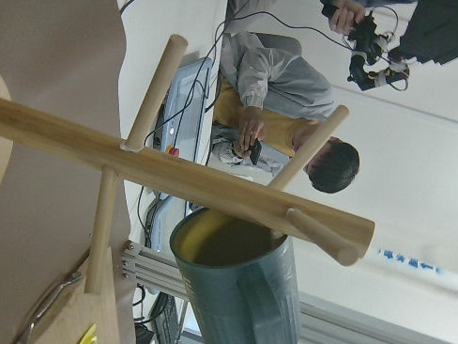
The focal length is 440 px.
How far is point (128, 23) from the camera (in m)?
0.688
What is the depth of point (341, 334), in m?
0.625
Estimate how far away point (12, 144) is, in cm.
36.7
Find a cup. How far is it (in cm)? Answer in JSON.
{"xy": [239, 294], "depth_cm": 26.7}
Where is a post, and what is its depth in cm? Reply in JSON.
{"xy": [159, 168], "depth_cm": 26.7}
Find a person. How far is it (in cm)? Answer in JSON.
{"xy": [281, 98], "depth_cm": 173.0}
